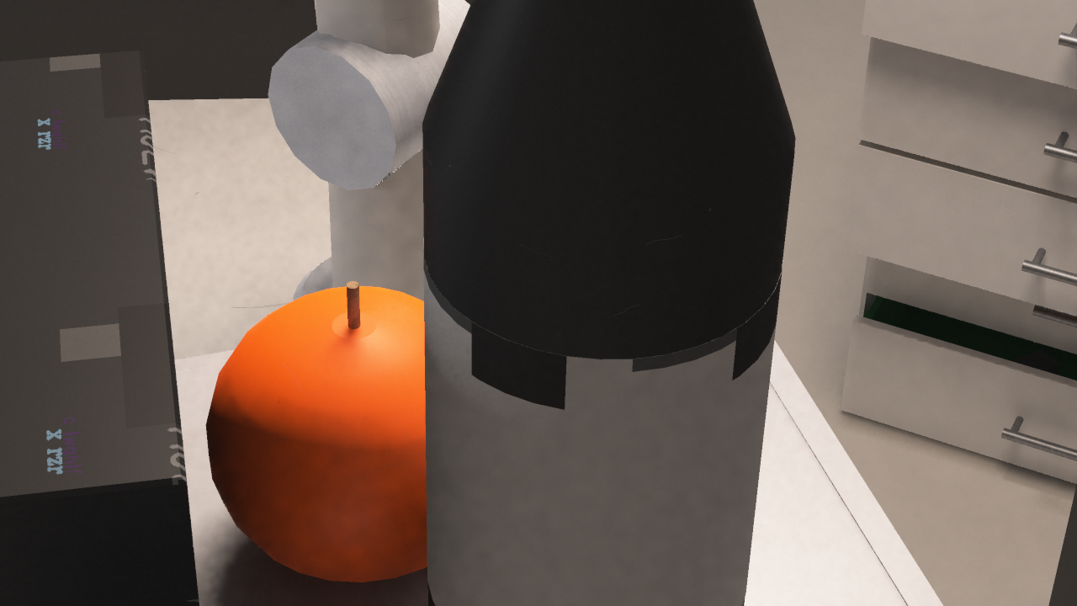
farther from lens, the spot at pixel (835, 570) or the spot at pixel (122, 178): spot at pixel (835, 570)
farther from lens, the spot at pixel (510, 566) or the spot at pixel (163, 167): spot at pixel (163, 167)
camera depth of the spot at pixel (729, 405) (mm): 364
the spot at pixel (599, 237) range from camera (mm): 333
line length the spot at pixel (729, 405) to the spot at pixel (510, 566) (mm): 49
the spot at pixel (682, 561) z distance from camera (mm): 379
Distance (the spot at pixel (682, 561), the spot at pixel (163, 167)) (mm): 815
